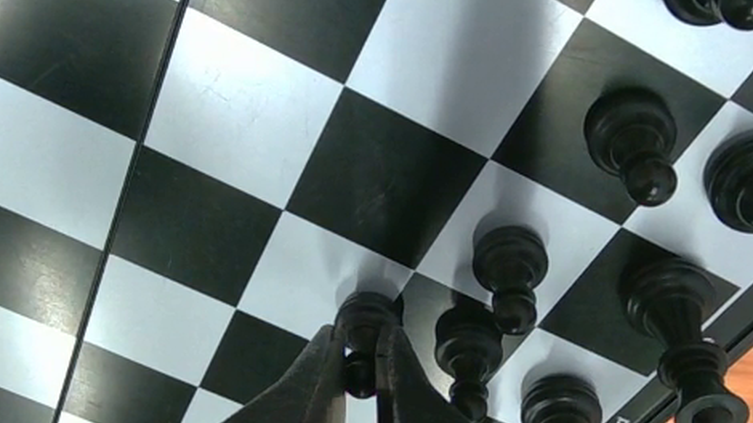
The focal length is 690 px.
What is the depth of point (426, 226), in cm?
14.6
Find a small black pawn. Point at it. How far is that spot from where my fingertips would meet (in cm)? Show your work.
Where the fingertips would meet: at (363, 343), depth ≈ 14.9 cm
Small black pawn: at (630, 124), depth ≈ 12.2 cm
Ahead = object depth - fingertip depth = 12.2 - 14.9 = -2.7 cm
Right of the fingertips ≈ 4.8 cm
Down from the fingertips ≈ -4.2 cm
Straight-line distance = sqrt(ahead^2 + right^2 + down^2) = sqrt((-2.7)^2 + 4.8^2 + (-4.2)^2) = 6.9 cm
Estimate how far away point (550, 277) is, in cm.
15.1
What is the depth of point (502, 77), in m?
0.13
